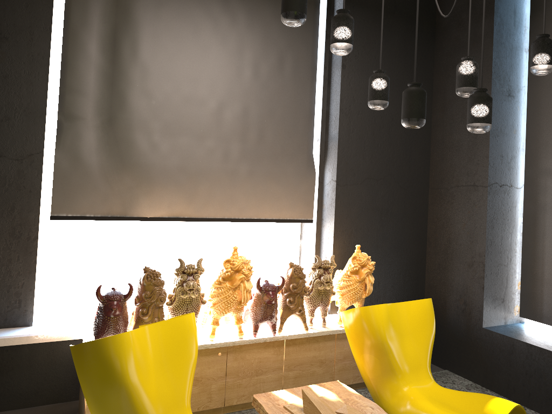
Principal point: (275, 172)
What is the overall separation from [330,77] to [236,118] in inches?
39.8

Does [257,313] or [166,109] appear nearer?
[257,313]

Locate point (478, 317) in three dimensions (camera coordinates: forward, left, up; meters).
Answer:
(4.12, -1.75, -1.26)

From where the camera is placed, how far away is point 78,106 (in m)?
3.46

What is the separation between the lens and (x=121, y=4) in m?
3.58

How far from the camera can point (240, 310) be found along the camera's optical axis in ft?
10.9

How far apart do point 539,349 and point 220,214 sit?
2.67 meters

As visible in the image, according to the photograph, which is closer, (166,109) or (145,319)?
(145,319)

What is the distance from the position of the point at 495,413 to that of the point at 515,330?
5.00 ft

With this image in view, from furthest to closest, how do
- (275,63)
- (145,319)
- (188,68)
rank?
(275,63), (188,68), (145,319)

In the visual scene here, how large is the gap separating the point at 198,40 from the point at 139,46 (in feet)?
1.59

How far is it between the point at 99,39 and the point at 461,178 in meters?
3.29

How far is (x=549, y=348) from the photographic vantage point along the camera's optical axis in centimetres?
360

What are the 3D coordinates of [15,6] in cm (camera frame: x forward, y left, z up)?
(327, 179, 114)

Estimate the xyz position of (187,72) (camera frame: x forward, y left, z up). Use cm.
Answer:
(383, 71, 80)

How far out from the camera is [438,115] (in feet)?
15.3

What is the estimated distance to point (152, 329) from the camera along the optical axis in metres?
2.47

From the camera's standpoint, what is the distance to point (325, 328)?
3.72 m

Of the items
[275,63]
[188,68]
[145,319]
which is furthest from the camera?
[275,63]

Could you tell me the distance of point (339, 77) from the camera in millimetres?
4267

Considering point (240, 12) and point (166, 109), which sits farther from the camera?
point (240, 12)

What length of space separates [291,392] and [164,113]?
221 centimetres

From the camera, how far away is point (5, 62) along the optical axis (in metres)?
3.25
